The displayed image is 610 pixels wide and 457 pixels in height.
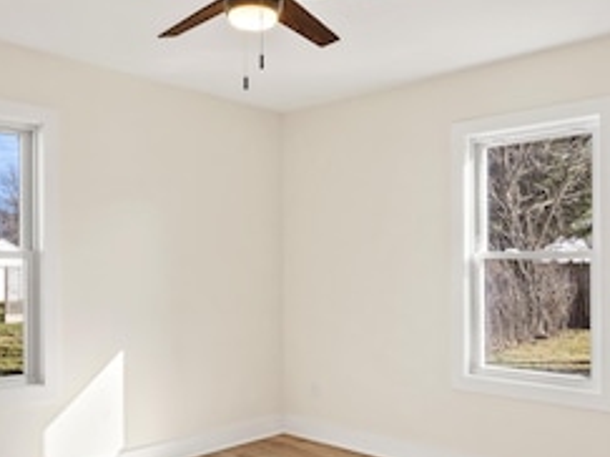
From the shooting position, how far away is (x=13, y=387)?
12.0 ft

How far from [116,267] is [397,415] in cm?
215

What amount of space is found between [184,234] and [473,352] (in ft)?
6.80

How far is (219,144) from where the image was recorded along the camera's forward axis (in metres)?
4.93

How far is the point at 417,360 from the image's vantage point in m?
4.56

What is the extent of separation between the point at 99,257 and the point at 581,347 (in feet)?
9.53

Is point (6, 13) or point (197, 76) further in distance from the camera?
point (197, 76)

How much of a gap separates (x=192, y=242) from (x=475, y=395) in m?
2.13

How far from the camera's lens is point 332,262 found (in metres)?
5.08

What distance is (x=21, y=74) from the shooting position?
3.75 meters

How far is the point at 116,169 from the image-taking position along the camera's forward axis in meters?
4.23

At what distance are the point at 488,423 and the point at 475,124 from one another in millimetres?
1845

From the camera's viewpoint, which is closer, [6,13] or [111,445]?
[6,13]

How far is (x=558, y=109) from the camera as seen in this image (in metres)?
4.00

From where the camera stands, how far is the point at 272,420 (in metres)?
5.23

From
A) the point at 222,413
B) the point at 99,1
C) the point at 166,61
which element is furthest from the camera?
the point at 222,413

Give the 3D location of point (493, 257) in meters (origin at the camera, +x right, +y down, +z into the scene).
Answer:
(1.15, 0.19, 4.32)

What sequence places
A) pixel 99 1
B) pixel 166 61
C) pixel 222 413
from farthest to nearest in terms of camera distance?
1. pixel 222 413
2. pixel 166 61
3. pixel 99 1

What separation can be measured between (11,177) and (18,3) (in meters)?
1.08

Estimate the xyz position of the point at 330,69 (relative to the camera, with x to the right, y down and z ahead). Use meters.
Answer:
(0.13, -0.98, 4.28)

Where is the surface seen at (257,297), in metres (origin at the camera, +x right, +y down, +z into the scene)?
(-0.39, 0.55, 5.19)

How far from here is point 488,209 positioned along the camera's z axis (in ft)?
14.6

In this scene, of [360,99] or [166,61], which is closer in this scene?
[166,61]
